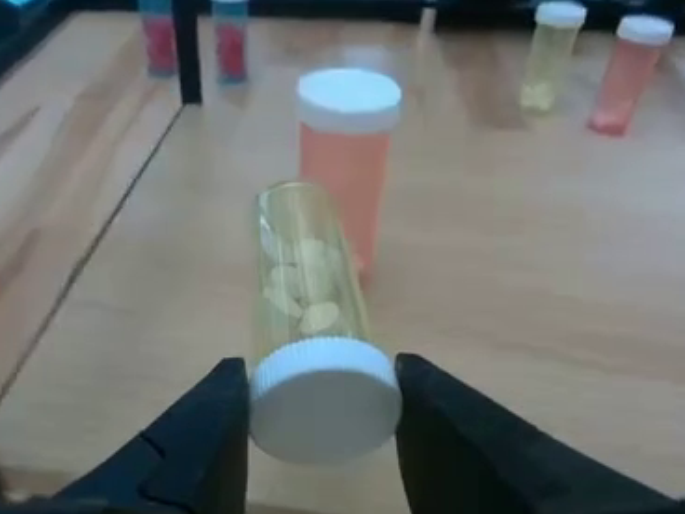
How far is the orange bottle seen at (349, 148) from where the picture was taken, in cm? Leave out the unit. 15.2
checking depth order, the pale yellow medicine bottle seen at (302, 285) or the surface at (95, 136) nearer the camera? pale yellow medicine bottle seen at (302, 285)
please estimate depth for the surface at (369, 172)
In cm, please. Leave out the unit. 16.0
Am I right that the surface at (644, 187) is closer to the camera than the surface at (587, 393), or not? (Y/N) N
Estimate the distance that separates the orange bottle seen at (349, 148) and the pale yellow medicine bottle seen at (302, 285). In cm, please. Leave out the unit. 4.9
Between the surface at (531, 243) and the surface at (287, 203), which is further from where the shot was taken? surface at (531, 243)
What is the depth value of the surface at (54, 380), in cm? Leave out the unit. 14.7
